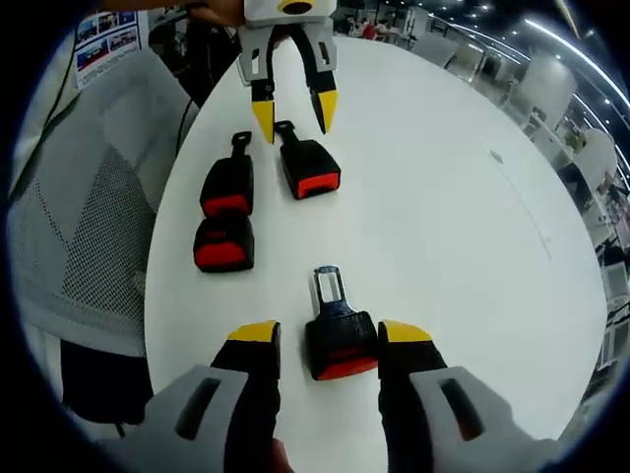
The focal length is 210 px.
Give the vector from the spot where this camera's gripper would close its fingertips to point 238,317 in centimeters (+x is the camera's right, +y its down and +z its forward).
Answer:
(-7.0, 0.2, 2.4)

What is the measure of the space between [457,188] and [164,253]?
378 millimetres

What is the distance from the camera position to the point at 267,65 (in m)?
0.140

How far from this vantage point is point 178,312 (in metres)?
0.143

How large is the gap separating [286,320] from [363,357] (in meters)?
0.067

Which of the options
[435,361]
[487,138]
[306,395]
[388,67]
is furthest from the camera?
[388,67]

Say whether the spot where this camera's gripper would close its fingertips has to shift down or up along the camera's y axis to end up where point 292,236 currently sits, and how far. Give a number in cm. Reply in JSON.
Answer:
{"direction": "up", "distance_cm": 6.4}

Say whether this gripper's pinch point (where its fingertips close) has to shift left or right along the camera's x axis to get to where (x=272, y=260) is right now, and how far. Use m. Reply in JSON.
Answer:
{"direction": "left", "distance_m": 0.046}

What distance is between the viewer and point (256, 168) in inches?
9.20

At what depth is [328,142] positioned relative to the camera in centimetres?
26.8

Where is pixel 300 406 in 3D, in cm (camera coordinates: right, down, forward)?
(-1.5, 12.6, 11.8)

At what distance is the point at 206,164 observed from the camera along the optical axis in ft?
0.772

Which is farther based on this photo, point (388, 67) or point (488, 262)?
point (388, 67)

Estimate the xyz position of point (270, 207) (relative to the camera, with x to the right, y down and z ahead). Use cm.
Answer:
(-5.1, -3.1, 20.6)

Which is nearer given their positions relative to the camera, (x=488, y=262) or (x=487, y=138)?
(x=488, y=262)

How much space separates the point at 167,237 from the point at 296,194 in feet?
0.481

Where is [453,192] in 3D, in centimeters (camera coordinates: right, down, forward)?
(18.6, -6.4, 24.7)

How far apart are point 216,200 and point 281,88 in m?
0.343

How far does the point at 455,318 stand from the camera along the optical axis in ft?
0.523

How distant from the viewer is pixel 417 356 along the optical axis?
2.78 inches

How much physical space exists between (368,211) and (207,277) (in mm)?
170

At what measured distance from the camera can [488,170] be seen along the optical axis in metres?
0.299

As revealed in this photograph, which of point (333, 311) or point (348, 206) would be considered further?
point (348, 206)

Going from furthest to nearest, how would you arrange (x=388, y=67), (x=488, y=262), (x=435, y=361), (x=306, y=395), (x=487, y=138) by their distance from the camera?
(x=388, y=67) → (x=487, y=138) → (x=488, y=262) → (x=306, y=395) → (x=435, y=361)

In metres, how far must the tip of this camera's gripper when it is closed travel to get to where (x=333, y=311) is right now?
0.021

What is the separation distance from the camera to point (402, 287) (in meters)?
0.174

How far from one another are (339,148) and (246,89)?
310mm
